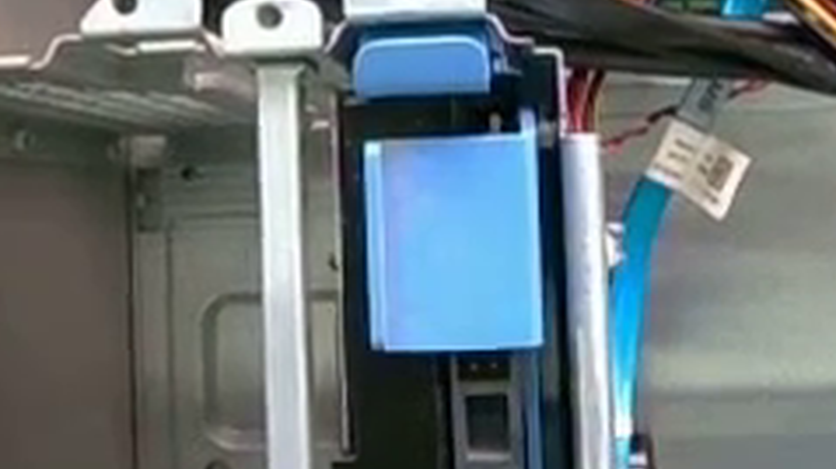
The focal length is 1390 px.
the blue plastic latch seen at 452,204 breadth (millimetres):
21
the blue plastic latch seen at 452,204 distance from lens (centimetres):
17.1
